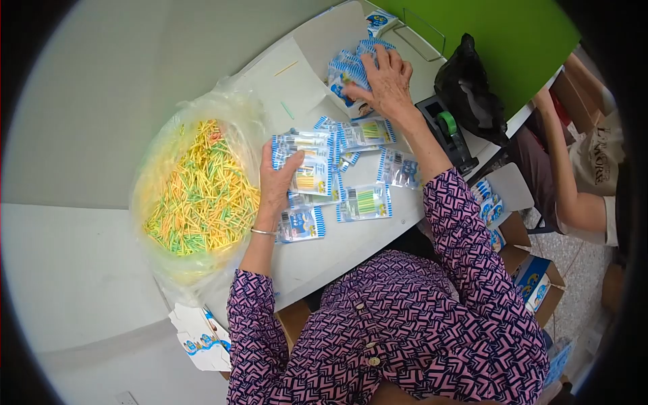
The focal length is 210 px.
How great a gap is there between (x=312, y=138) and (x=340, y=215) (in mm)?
152

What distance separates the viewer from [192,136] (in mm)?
423

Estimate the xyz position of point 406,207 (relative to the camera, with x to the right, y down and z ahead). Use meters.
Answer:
(0.169, -0.003, 0.361)

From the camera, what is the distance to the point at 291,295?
423 millimetres

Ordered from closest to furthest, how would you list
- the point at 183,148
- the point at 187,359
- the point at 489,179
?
the point at 183,148
the point at 489,179
the point at 187,359

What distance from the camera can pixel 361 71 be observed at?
0.998 feet

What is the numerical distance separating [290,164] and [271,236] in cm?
13.2

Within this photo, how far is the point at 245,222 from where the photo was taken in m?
0.438

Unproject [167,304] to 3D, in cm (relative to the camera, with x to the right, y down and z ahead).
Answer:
(-57.0, 36.7, 57.7)

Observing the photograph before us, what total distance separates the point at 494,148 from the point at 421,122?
217 millimetres

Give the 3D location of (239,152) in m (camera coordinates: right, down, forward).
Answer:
(-0.169, -0.124, 0.424)

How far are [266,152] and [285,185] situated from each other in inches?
2.81

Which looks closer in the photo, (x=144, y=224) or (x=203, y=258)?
(x=203, y=258)

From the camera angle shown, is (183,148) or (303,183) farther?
(183,148)

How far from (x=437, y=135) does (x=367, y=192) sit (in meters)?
0.171

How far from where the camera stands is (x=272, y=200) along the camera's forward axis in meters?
0.347

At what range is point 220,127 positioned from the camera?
413 mm

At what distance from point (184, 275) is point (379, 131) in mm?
556

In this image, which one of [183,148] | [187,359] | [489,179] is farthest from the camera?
[187,359]

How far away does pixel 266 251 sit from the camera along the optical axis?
0.360 metres

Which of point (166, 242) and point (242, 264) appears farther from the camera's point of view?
point (166, 242)

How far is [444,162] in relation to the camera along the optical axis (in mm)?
259

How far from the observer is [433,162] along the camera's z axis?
0.862 ft
